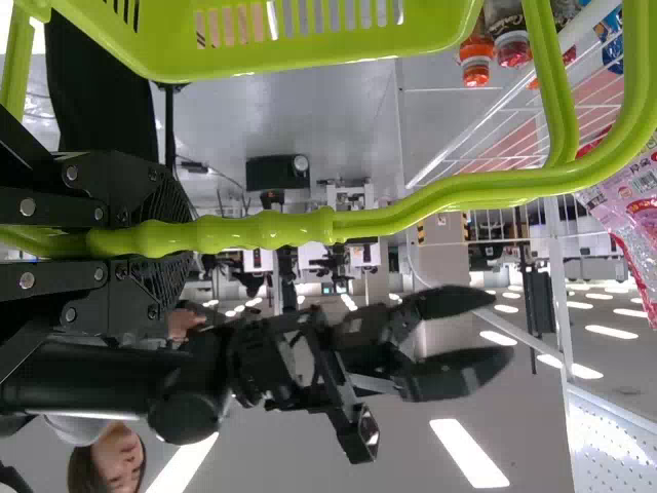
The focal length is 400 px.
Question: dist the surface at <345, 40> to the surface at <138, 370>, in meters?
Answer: roughly 0.370 meters

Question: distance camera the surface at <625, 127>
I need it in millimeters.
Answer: The surface at <625, 127> sits about 143 millimeters away.

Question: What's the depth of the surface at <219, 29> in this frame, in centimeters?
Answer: 31.4 centimeters from the camera.

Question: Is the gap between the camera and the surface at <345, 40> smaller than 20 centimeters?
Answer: no

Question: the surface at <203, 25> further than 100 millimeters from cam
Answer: yes

